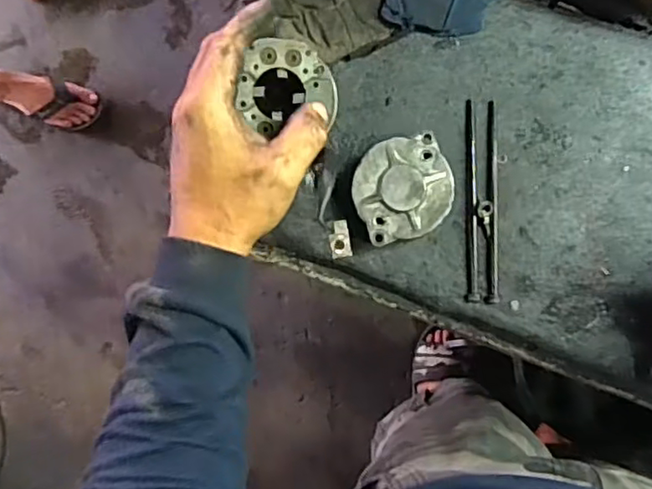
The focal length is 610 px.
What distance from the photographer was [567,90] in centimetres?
49.3

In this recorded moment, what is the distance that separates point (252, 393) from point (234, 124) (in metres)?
1.05

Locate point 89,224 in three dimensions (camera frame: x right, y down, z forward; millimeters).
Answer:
(-529, -44, 1411)

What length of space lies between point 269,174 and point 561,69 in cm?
28.5

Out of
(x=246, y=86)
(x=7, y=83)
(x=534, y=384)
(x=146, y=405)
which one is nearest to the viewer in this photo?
(x=146, y=405)

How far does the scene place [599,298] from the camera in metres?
0.49

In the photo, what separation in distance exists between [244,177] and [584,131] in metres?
0.30

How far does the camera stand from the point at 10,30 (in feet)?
4.66

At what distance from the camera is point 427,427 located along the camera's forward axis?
0.63 meters

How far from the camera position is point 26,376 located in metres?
1.43

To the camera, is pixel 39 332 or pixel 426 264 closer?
pixel 426 264

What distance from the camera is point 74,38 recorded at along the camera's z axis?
4.567ft

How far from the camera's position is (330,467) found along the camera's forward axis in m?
1.32

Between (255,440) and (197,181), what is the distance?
107.2cm

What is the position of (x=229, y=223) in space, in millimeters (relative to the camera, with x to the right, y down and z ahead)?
(-56, -13, 364)

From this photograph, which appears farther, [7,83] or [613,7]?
[7,83]

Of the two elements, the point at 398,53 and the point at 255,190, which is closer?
the point at 255,190

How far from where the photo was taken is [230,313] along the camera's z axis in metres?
0.38

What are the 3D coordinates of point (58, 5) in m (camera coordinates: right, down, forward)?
(-0.593, -0.531, 1.399)

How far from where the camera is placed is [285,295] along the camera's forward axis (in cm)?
134.2

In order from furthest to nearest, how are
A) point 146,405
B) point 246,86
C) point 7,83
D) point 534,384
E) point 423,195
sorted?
point 7,83, point 534,384, point 423,195, point 246,86, point 146,405

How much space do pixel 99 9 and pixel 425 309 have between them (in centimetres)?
119.0

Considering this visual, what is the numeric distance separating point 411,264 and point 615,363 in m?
0.19
